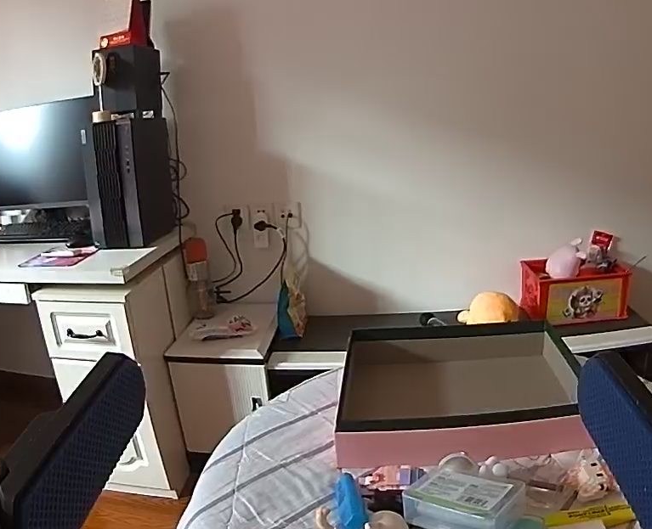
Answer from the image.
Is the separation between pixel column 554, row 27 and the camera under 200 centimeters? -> yes
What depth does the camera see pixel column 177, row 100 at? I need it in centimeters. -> 164.5
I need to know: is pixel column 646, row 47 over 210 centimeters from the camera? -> no
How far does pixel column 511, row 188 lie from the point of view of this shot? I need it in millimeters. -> 1629
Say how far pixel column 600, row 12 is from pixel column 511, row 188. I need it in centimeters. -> 70.8
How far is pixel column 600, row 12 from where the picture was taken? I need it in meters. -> 1.455
